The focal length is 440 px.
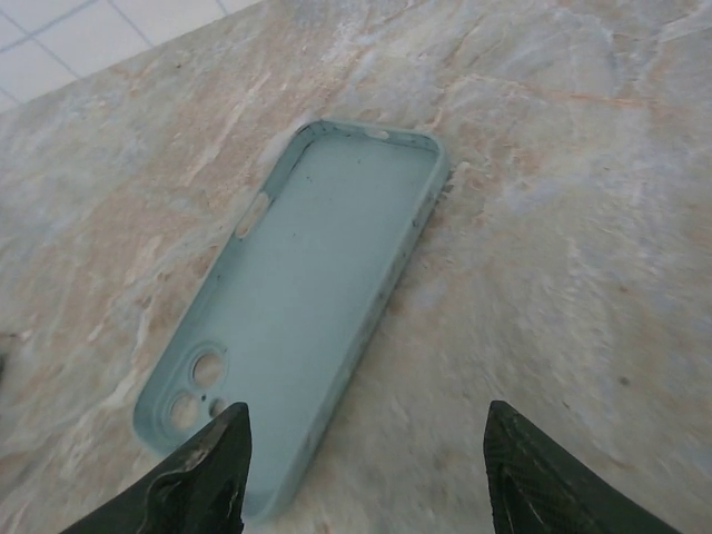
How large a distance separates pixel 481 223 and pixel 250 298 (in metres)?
0.096

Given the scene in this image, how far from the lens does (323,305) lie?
16.4 centimetres

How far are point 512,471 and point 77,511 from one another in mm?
177

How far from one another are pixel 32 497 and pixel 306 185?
17.6cm

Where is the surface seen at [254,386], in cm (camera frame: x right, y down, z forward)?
(-3.9, 4.4, 16.1)

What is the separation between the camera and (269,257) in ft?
0.604

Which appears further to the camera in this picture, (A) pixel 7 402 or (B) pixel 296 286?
(A) pixel 7 402

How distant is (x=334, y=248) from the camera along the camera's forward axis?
0.173 metres

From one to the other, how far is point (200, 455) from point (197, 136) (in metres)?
0.211

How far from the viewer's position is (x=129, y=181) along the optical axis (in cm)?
25.0

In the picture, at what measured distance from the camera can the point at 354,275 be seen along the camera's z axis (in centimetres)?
16.4

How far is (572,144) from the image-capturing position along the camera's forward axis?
151 millimetres

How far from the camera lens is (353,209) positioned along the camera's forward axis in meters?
0.177

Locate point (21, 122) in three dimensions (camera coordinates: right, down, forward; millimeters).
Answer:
(-274, -117, 349)

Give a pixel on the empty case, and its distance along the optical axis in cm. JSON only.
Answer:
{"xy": [312, 299], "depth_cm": 16.7}

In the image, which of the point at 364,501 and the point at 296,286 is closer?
the point at 364,501

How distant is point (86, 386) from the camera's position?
0.642ft

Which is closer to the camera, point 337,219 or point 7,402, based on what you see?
point 337,219
